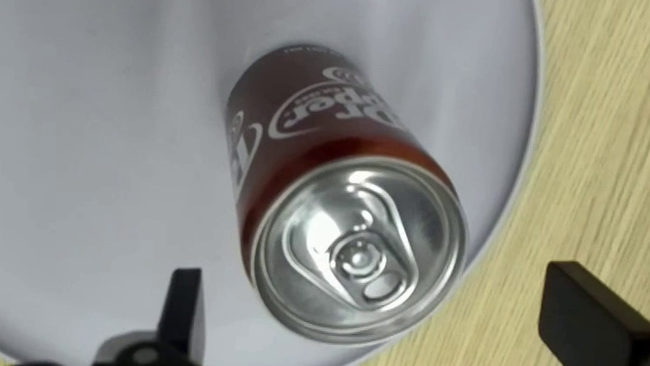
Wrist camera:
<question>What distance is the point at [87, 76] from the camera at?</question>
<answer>228 millimeters</answer>
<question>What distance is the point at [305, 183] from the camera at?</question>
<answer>146 millimeters</answer>
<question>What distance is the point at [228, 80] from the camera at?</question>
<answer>237 millimeters</answer>
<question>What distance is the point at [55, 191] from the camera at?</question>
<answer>245 millimeters</answer>
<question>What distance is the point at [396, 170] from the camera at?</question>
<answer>148 millimeters</answer>
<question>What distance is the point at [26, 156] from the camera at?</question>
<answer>237 millimeters</answer>
